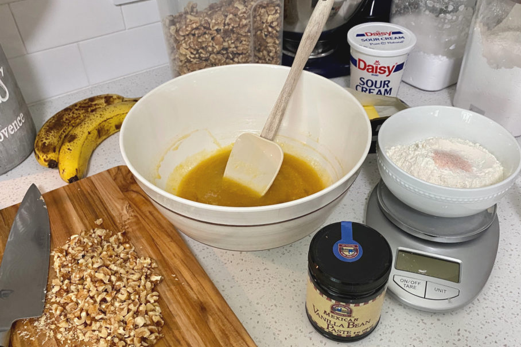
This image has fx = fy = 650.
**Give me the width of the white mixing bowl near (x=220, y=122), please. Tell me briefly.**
Approximately 28.0 cm.

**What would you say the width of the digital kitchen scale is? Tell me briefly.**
The digital kitchen scale: about 14.2 cm.

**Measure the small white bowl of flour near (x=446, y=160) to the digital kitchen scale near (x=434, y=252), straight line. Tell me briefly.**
Somewhere around 10.1 cm.

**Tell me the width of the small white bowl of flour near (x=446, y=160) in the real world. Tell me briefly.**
Around 15.3 cm, I'd say.

